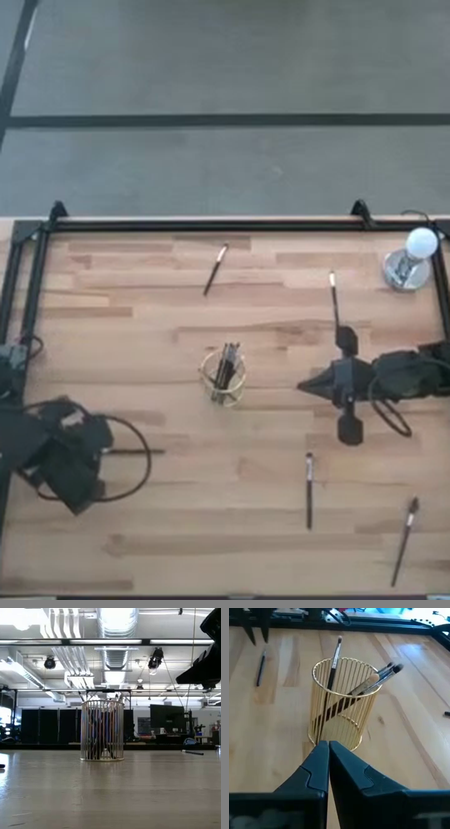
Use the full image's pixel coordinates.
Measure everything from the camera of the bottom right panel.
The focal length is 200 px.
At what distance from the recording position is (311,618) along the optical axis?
556mm

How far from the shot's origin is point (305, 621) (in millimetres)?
552

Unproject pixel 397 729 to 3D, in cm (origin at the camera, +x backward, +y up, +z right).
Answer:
(-32.4, -1.6, 8.8)

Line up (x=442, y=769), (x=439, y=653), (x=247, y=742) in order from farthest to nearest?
(x=439, y=653) → (x=442, y=769) → (x=247, y=742)

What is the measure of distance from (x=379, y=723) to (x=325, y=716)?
12.6cm

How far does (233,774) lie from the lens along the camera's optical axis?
22.3 centimetres

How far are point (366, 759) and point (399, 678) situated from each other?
230mm

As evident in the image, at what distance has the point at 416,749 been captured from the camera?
11.85 inches

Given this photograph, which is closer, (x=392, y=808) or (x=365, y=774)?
(x=392, y=808)

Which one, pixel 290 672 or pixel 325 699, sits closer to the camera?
pixel 325 699

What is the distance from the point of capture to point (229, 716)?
283mm

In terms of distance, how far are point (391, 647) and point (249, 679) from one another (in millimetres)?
377

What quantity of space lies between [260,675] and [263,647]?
12.6 centimetres

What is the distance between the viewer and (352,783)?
0.225 feet

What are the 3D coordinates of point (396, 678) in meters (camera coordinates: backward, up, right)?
(-0.434, 0.084, 0.117)

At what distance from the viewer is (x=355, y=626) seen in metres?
0.59

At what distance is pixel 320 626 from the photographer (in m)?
0.56
